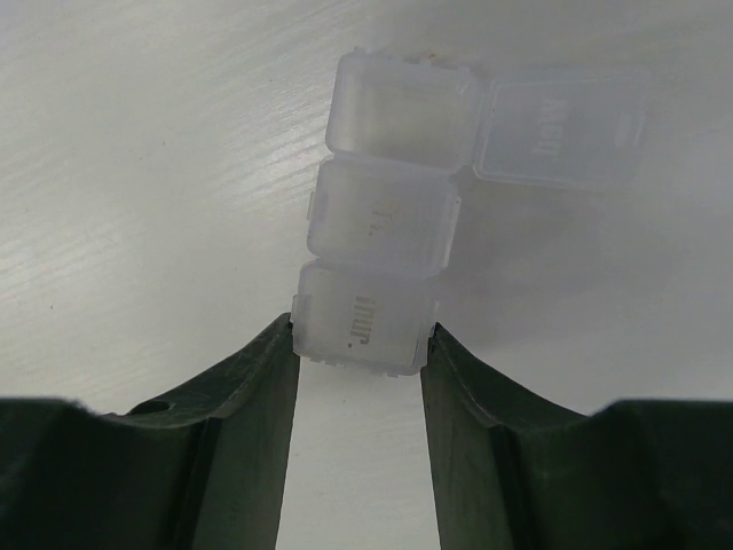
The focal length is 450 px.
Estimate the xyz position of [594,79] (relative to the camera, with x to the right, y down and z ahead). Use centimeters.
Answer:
(6.7, -5.7, 13.1)

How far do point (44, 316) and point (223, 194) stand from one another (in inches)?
3.91

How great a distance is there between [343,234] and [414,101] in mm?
42

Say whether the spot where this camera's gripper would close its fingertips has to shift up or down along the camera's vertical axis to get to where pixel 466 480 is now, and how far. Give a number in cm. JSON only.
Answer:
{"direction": "down", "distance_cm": 1.8}

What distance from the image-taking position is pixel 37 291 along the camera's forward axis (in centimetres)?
18.0

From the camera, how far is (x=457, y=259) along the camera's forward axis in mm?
156

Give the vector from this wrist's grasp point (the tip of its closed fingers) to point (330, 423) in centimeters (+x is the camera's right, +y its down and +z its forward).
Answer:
(-1.3, 4.4, 3.7)

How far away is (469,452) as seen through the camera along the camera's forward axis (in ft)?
0.251

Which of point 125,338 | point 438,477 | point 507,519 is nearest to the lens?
point 507,519

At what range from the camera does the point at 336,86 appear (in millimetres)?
127

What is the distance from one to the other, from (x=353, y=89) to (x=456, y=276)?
71mm

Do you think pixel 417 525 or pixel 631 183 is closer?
pixel 631 183

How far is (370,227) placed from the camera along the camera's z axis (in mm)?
125

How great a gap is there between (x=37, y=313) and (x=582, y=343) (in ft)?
0.709

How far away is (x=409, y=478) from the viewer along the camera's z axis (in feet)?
0.631

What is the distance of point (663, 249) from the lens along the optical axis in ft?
0.481

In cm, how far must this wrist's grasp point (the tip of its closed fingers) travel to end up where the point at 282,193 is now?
5.3

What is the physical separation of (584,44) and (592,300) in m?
0.082

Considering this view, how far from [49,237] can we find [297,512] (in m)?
0.158

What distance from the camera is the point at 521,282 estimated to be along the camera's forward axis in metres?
0.156

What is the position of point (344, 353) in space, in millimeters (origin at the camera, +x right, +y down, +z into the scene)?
(-7, 23, 129)

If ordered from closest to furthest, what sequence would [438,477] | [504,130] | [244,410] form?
[244,410]
[438,477]
[504,130]

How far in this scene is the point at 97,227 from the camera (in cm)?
16.7

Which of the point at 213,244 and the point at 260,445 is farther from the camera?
the point at 213,244

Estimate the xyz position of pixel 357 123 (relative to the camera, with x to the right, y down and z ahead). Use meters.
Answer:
(-0.003, -0.043, 0.127)

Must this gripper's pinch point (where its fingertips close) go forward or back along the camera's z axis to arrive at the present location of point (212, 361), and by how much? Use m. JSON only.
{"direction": "forward", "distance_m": 0.033}
